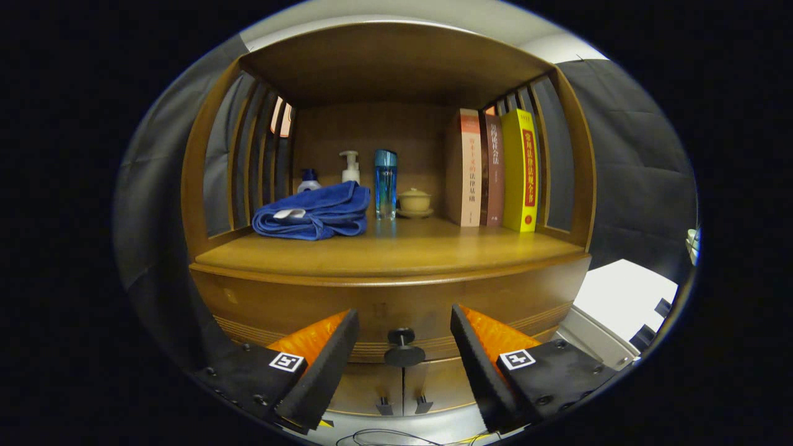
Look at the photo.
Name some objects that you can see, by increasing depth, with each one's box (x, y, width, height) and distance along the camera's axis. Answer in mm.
- blue towel: [252, 181, 118, 59], 290 mm
- yellow book: [501, 109, 37, 123], 316 mm
- dark brown book: [480, 114, 24, 112], 376 mm
- blue bottle: [374, 149, 23, 71], 456 mm
- beige lidded cup: [398, 188, 33, 24], 465 mm
- white pump bottle: [340, 151, 20, 34], 478 mm

